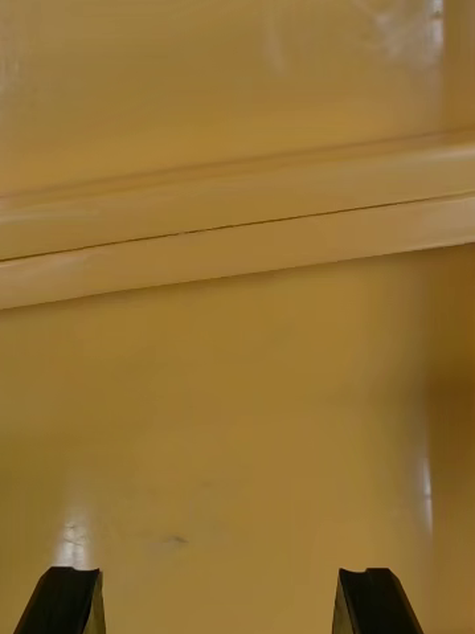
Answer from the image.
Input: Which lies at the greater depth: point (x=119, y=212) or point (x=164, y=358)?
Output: point (x=164, y=358)
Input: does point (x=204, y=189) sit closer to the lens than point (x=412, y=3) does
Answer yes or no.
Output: yes
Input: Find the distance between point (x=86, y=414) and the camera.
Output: 24.6 cm
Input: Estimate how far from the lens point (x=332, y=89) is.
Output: 21.4 cm
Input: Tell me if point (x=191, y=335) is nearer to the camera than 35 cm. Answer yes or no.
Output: yes
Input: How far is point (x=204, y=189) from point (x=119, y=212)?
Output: 2.7 cm
